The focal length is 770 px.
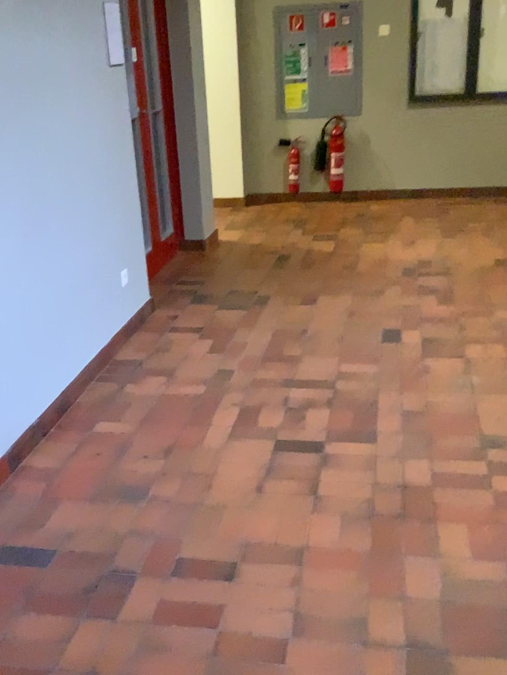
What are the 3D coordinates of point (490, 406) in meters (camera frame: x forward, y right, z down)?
(3.29, 1.00, 0.29)

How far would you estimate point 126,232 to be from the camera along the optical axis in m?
4.22

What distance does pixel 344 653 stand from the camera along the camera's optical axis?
199 centimetres

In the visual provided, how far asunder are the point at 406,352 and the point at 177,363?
3.80ft

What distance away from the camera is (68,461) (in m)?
3.00

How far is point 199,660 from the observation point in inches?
78.2

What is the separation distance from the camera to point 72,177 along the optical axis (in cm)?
352

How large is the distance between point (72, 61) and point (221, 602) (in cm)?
252

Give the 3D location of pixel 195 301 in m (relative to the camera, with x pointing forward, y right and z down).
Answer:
(4.81, -0.36, -0.22)

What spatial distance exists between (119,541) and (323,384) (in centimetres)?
140

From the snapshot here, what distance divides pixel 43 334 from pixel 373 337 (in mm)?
1757

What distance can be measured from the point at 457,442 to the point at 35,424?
173cm

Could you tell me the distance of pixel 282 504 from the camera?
105 inches

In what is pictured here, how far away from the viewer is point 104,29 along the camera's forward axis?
389cm

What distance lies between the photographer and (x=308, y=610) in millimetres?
2153

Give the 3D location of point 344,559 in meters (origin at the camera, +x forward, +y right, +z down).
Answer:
(2.37, 0.28, 0.69)

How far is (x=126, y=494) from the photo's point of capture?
109 inches
